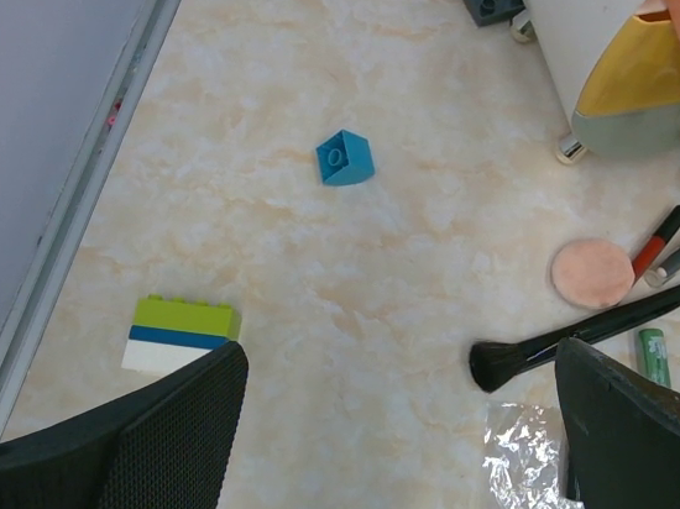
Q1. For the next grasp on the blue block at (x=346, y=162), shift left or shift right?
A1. left

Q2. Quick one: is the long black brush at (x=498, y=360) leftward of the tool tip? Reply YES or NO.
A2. NO.

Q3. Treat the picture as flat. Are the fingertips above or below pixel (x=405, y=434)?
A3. Above.

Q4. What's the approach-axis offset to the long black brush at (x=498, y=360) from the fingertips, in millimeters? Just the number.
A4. 121

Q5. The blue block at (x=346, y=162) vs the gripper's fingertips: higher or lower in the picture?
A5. Higher.

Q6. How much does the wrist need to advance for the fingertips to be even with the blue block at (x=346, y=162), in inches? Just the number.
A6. 10.0

